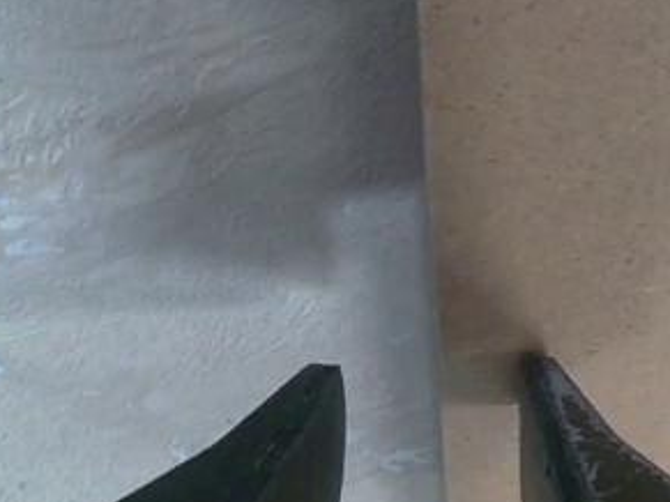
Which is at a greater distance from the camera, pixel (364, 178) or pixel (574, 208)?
pixel (364, 178)
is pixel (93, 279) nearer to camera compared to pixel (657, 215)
nope
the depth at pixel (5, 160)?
150 mm
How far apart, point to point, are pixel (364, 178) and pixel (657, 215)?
46 mm
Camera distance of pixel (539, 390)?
127 mm
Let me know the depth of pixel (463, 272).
142 mm
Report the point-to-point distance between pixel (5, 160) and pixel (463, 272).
68 mm
